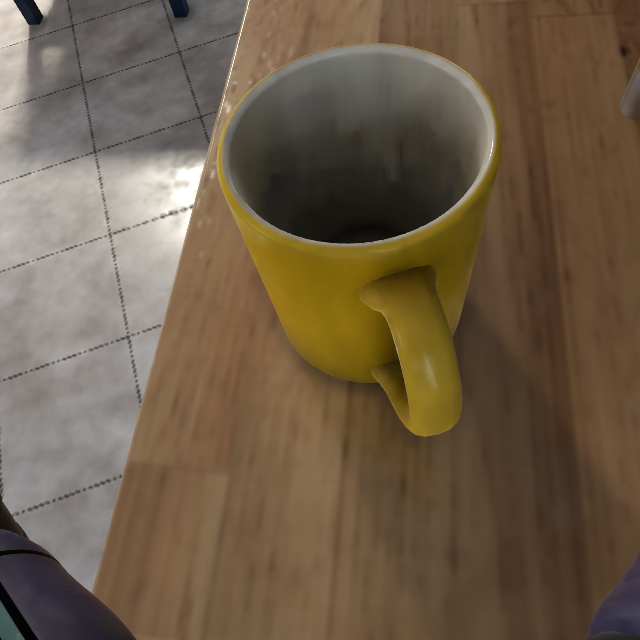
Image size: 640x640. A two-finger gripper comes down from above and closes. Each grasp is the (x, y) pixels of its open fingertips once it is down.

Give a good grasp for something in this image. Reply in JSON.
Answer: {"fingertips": [[220, 222], [500, 259]]}

